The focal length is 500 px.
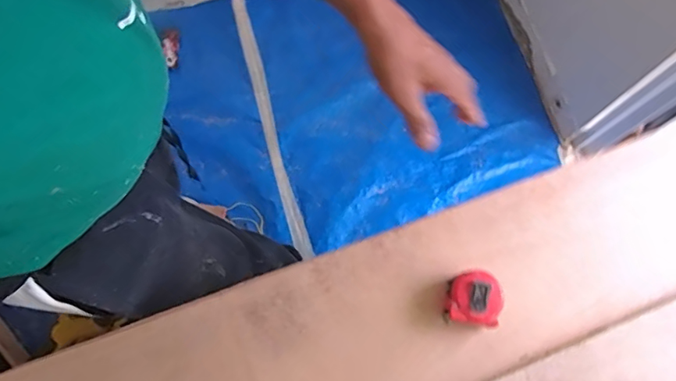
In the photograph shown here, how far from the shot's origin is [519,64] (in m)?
1.559

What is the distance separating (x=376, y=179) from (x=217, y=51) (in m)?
0.613

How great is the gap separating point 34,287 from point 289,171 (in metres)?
0.943

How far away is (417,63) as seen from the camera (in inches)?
19.38

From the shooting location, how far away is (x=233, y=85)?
4.854 feet

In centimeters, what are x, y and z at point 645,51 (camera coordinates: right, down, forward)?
(87.2, -39.3, 142.2)

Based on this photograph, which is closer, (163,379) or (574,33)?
(163,379)

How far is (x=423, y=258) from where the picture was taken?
62.0cm

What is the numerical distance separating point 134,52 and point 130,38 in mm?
10

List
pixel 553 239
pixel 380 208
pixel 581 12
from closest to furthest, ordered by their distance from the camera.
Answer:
pixel 553 239 → pixel 380 208 → pixel 581 12

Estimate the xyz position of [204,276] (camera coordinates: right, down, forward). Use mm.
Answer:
(-192, 124, 720)

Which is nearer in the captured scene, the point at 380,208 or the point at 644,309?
the point at 644,309

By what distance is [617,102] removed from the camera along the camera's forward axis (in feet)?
4.279

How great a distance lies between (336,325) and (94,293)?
0.887 feet

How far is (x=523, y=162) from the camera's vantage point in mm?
1441

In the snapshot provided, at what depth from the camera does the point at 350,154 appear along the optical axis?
1454 mm

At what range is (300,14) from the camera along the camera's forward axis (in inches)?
61.91

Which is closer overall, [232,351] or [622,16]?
[232,351]

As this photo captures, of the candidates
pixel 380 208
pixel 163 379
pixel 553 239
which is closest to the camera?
pixel 163 379

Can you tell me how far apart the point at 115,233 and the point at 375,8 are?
14.62 inches

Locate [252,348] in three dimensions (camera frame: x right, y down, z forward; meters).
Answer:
(-0.099, 0.183, 0.579)

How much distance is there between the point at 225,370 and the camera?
56.9 centimetres

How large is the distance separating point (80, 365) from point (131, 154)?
301 millimetres
